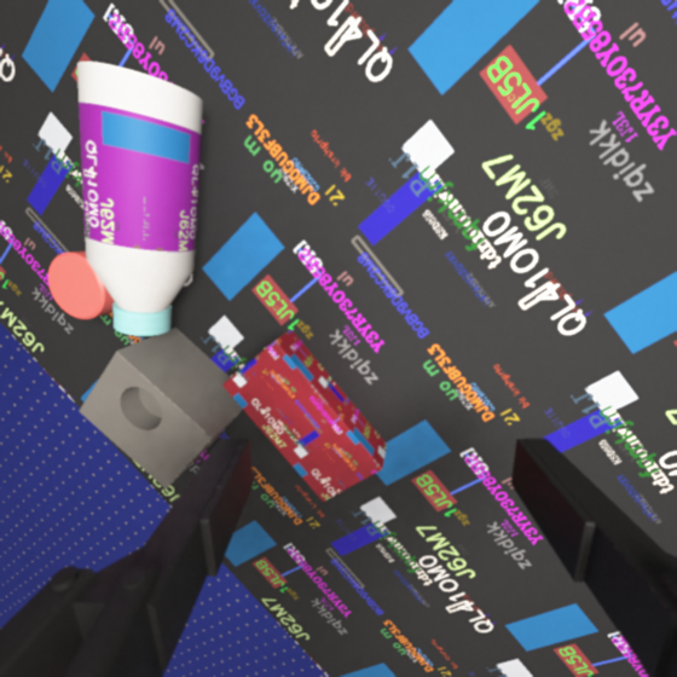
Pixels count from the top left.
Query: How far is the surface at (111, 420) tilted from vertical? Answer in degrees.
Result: 90°
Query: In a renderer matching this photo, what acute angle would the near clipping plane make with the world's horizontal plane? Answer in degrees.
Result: 22°
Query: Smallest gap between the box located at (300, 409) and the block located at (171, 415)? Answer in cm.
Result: 1cm
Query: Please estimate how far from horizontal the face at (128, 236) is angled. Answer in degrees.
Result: 26°
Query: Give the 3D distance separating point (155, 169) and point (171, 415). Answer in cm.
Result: 12cm
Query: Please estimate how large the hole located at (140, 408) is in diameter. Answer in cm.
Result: 3cm
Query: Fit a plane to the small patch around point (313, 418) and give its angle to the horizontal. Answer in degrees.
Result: 0°
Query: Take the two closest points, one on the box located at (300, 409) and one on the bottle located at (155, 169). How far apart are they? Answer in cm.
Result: 5cm
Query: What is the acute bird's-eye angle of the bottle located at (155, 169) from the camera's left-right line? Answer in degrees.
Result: 79°
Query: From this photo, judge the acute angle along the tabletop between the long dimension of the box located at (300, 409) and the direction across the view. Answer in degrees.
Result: 50°
